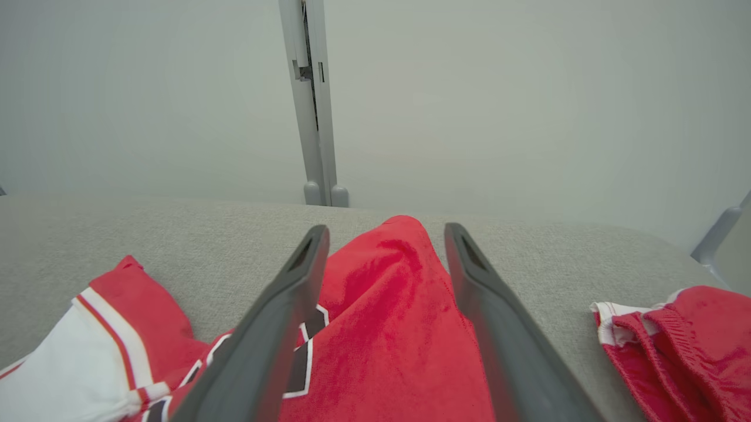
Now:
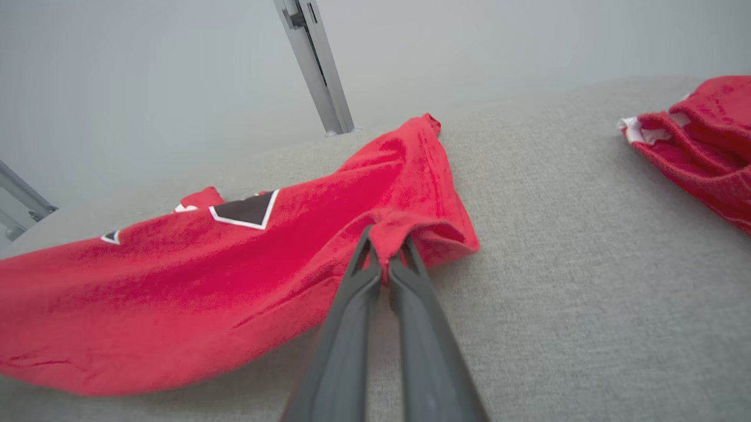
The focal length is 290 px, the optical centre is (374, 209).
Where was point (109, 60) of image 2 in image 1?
[98, 53]
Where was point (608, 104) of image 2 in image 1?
[583, 262]
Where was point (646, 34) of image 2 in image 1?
[625, 171]
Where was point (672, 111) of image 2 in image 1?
[646, 317]
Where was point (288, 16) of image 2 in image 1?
[297, 67]
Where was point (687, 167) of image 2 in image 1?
[651, 391]
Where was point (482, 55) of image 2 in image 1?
[474, 153]
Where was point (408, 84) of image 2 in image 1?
[399, 160]
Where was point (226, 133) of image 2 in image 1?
[202, 156]
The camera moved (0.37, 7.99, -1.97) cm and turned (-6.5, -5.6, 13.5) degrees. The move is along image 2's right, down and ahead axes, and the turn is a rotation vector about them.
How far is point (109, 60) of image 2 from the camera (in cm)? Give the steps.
Match in image 1: (98, 53)
Lens distortion: too large to triangulate
Estimated depth ≈ 62.3 cm
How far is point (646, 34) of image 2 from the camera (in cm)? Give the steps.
Match in image 1: (625, 171)
Lens distortion: too large to triangulate
Estimated depth ≈ 55.6 cm
